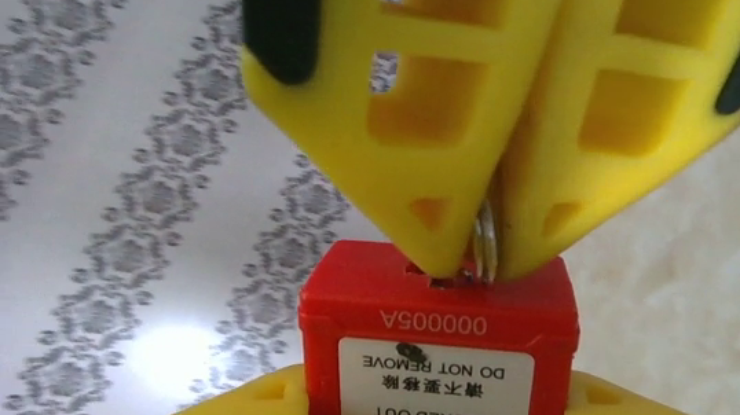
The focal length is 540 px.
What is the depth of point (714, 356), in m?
0.309
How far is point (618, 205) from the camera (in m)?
0.063
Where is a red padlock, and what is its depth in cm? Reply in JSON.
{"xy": [438, 397], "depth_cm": 7.4}
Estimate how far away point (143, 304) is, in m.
0.503
